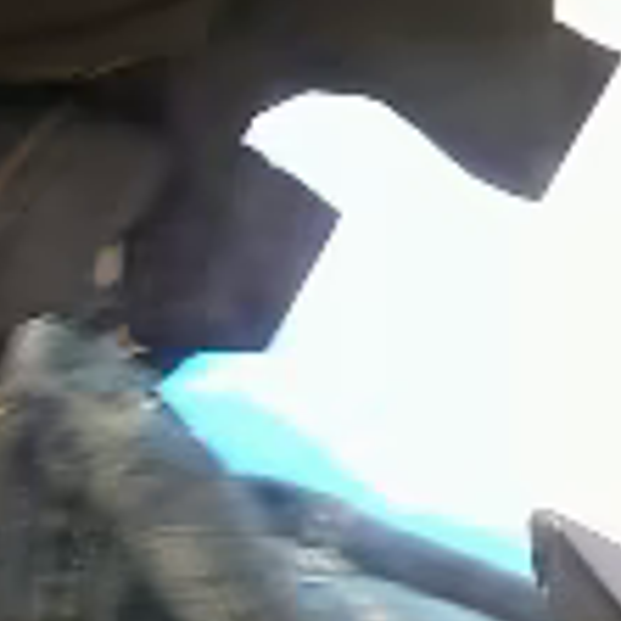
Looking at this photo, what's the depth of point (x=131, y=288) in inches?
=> 15.8
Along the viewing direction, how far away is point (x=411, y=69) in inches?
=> 16.2
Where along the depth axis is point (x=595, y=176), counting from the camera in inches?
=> 18.9
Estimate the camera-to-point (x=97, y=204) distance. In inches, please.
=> 15.1
